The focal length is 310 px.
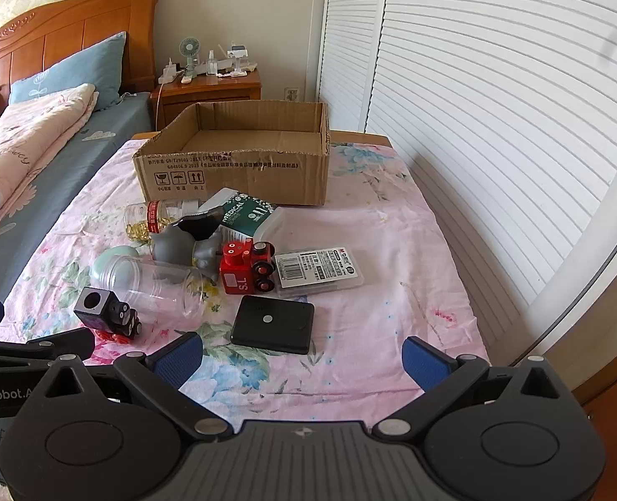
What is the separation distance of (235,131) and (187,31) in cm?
115.8

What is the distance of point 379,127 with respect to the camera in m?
0.833

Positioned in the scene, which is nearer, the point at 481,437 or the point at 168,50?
the point at 481,437

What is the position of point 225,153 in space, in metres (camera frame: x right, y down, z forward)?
(-0.097, -0.114, 0.342)

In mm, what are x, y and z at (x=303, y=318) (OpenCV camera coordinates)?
(-4, 60, 268)

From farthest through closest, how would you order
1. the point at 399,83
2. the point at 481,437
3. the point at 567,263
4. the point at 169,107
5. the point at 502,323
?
the point at 169,107, the point at 399,83, the point at 502,323, the point at 567,263, the point at 481,437

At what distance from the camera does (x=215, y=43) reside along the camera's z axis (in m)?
1.260

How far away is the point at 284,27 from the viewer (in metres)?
1.290

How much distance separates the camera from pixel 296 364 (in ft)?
0.797

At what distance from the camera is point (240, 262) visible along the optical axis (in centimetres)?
27.0

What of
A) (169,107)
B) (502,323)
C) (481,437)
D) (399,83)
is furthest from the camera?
(169,107)

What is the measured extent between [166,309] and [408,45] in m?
0.740

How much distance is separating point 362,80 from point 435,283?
86.9 centimetres

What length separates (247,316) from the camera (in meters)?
0.265

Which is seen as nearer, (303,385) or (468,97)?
(303,385)

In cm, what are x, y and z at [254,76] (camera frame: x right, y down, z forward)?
(-23.7, -78.5, 122.6)

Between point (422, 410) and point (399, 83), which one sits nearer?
point (422, 410)

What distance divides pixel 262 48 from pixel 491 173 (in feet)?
4.584

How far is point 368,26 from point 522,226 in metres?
0.812

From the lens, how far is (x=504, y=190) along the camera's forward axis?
417 millimetres

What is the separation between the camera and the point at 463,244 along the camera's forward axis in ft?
1.759

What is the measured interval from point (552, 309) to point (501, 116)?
0.988ft

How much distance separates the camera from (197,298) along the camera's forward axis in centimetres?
28.1
